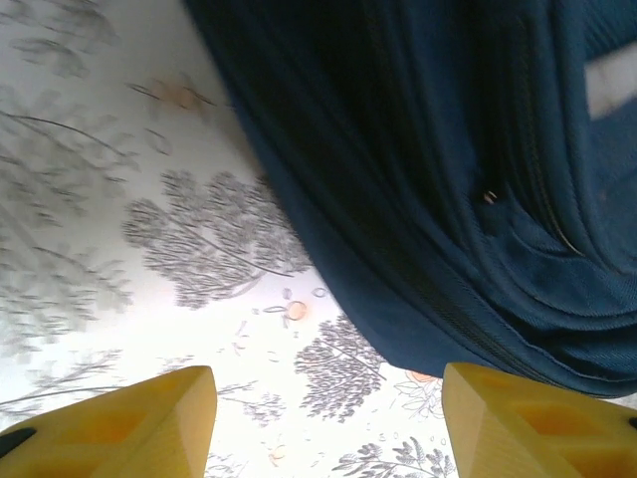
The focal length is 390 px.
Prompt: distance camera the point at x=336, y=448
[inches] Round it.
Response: Approximately 8 inches.

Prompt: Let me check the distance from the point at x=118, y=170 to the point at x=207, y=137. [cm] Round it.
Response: About 3 centimeters, straight-line.

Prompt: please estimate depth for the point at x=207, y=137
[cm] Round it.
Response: That's 14 centimeters.

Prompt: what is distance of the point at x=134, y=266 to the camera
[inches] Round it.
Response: The camera is 5 inches from the point at x=134, y=266.

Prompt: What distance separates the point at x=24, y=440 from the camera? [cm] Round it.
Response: Roughly 6 centimeters from the viewpoint.

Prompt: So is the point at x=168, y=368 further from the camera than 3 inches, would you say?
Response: yep

